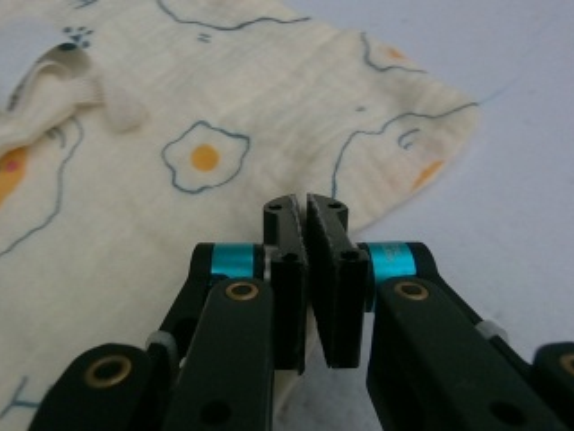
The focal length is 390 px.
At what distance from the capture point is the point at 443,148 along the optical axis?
0.121 metres

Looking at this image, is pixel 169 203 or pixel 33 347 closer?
pixel 33 347

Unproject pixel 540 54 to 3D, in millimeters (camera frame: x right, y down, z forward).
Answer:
(98, -62, 156)

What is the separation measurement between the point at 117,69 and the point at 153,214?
7.2 cm

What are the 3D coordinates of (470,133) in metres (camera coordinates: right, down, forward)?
(0.062, -0.028, 0.135)

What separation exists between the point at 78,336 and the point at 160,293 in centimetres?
2.2

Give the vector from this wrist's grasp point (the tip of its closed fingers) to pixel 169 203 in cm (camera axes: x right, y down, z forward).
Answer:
(-3.7, -1.0, 0.4)

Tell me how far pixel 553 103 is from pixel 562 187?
0.120ft

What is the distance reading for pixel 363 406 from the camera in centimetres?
8.8

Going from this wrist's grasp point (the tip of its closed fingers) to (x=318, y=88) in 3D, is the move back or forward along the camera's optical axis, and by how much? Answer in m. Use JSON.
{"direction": "forward", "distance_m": 0.028}

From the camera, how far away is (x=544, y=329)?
0.106 metres

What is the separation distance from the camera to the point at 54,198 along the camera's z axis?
0.378 ft

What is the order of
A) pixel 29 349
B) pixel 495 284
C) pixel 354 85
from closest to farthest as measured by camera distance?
pixel 29 349
pixel 495 284
pixel 354 85

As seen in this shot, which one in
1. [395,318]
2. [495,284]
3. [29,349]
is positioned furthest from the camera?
[495,284]

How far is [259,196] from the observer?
117mm

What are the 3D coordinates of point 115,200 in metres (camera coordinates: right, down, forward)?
(-0.053, -0.005, 0.116)

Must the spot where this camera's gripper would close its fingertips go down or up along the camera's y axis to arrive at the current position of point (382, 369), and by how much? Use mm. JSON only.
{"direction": "down", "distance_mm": 21}

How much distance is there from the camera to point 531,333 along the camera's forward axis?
0.106m

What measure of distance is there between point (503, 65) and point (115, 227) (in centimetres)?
15.1

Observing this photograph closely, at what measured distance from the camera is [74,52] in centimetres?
14.7

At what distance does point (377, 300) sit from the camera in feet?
0.235

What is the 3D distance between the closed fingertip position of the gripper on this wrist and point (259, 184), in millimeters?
20

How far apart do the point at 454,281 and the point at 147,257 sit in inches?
3.36

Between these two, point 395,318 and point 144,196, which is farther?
point 144,196

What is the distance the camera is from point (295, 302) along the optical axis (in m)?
0.078

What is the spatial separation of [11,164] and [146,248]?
0.059 metres

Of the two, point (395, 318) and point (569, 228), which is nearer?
point (395, 318)
